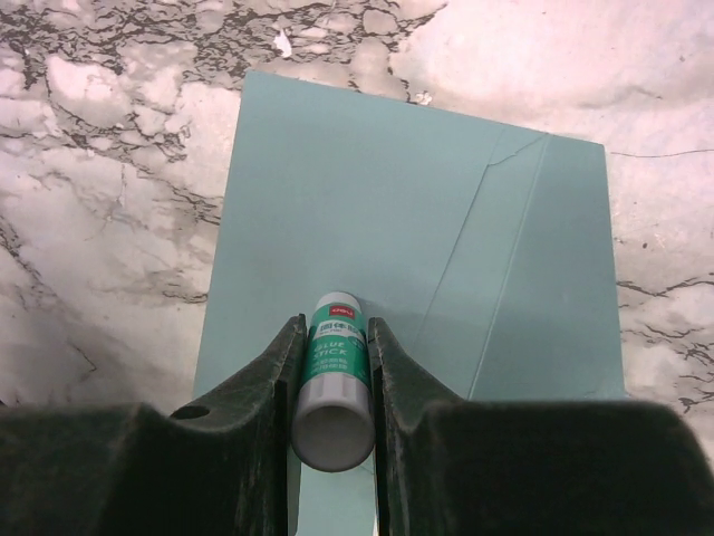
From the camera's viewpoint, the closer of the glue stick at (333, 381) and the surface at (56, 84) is the glue stick at (333, 381).
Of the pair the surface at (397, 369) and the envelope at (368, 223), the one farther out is the envelope at (368, 223).
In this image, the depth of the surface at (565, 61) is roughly one hundred forty-four millimetres.
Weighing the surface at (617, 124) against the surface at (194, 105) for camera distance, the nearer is the surface at (617, 124).
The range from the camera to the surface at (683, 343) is one hundred fifty-two millimetres.
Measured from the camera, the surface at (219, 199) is one hundred seventy-two millimetres away.
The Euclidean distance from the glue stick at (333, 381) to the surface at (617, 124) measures one hundred twenty-six millimetres.
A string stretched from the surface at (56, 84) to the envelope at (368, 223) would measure one hundred forty millimetres.
